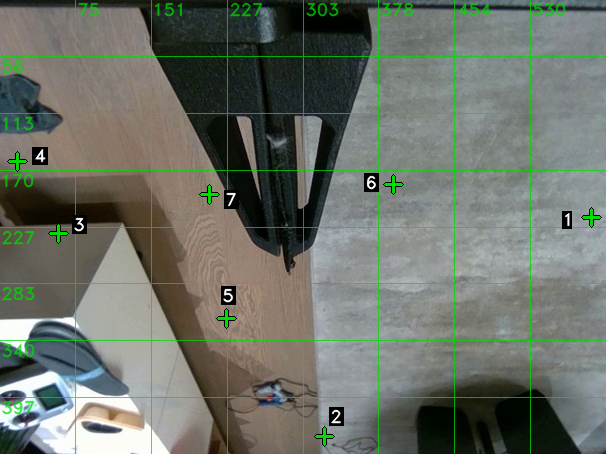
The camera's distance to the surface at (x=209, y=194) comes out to 44.3in.
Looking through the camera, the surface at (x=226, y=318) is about 59.1in away.
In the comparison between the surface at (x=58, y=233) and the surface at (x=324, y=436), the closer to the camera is the surface at (x=58, y=233).
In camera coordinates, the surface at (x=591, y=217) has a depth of 44.7in.
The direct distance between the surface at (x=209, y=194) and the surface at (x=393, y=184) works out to 19.5in.
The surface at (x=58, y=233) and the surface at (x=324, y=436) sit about 66.7in from each other.
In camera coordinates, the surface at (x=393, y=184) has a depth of 42.7in.
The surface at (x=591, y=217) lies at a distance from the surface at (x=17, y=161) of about 61.6in.
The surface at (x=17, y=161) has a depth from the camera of 41.9in.
